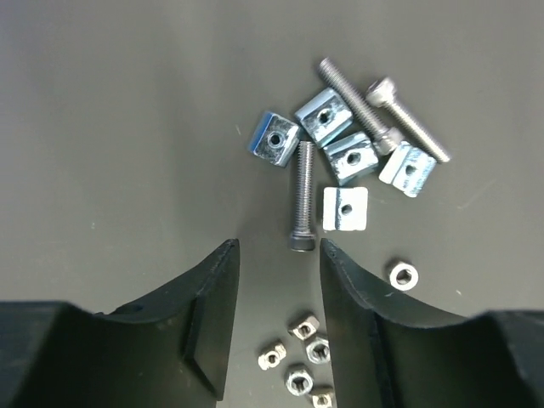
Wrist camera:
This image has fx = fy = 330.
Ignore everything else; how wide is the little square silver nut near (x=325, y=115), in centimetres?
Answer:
2.0 cm
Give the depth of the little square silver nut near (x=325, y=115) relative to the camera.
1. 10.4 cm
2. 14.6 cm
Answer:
2. 14.6 cm
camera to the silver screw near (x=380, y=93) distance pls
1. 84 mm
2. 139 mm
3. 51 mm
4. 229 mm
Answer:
2. 139 mm
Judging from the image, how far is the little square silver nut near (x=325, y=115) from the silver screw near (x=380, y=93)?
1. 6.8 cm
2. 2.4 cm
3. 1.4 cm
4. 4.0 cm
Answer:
2. 2.4 cm
